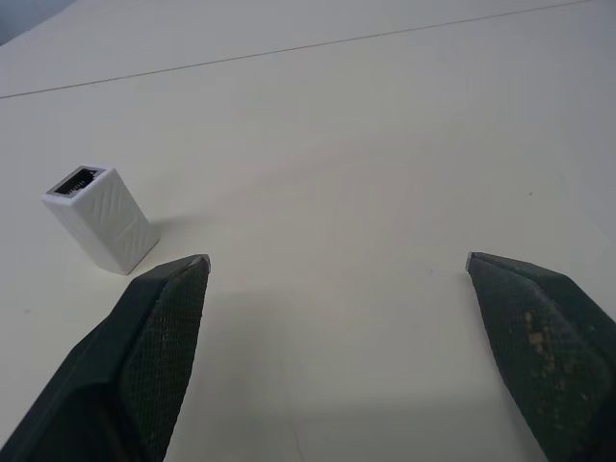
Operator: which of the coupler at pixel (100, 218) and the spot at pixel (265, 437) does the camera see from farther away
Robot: the coupler at pixel (100, 218)
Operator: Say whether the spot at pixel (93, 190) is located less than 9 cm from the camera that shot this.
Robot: no
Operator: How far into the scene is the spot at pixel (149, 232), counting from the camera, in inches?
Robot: about 6 in
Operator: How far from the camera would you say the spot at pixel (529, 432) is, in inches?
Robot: about 3 in
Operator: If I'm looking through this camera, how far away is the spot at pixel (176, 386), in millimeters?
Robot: about 75 mm
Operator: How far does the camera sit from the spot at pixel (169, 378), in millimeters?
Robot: about 72 mm
